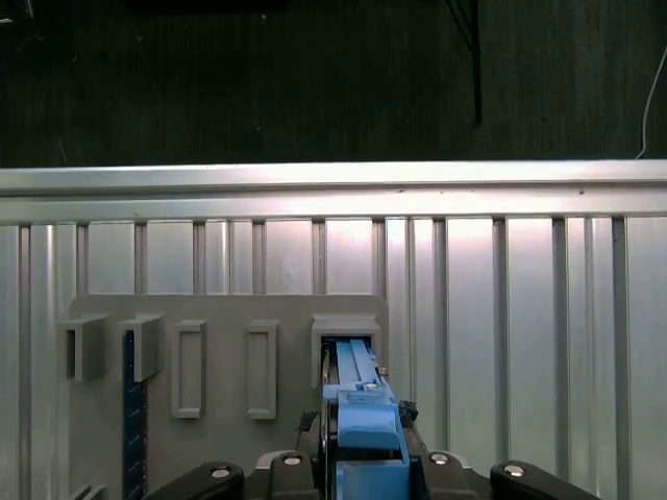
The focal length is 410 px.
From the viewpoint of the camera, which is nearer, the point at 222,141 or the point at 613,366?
the point at 613,366

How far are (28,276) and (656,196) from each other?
16.59 inches

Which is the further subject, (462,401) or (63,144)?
(63,144)

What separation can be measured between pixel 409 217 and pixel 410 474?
7.20 inches

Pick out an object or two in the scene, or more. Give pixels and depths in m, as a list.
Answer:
- disk [360, 400]: 0.135 m

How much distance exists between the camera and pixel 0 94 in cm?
111.1

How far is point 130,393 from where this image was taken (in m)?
0.24

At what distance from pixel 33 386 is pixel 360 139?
3.142ft

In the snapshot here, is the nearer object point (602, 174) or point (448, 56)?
point (602, 174)

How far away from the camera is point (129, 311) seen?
26.3 centimetres

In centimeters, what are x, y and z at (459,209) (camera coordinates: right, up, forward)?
(8.3, 3.0, 27.2)

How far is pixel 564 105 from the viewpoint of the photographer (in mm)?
1102

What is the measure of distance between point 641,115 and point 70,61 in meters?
1.56

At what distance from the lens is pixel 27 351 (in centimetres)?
27.1

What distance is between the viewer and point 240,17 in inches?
43.71

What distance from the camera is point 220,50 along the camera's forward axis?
1.11m

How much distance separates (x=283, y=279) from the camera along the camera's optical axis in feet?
0.89

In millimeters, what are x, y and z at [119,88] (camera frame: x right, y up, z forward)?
(-583, 453, 1109)
